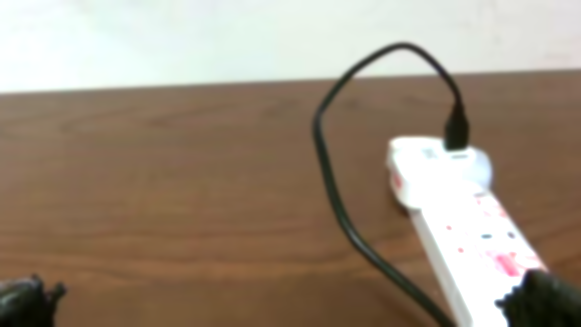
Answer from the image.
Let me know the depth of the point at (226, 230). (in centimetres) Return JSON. {"result_cm": 36.1}
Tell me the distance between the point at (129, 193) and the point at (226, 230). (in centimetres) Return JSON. {"result_cm": 10.5}
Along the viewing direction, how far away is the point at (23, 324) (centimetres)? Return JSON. {"result_cm": 8.3}
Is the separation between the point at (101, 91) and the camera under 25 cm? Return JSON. {"result": false}
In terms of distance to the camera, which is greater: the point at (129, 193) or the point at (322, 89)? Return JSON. {"result": "point at (322, 89)"}
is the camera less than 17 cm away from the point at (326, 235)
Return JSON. {"result": false}
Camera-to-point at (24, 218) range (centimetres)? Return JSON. {"result_cm": 37.8}
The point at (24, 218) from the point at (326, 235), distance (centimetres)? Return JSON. {"result_cm": 25.3}
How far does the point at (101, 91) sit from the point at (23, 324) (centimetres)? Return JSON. {"result_cm": 56.2}
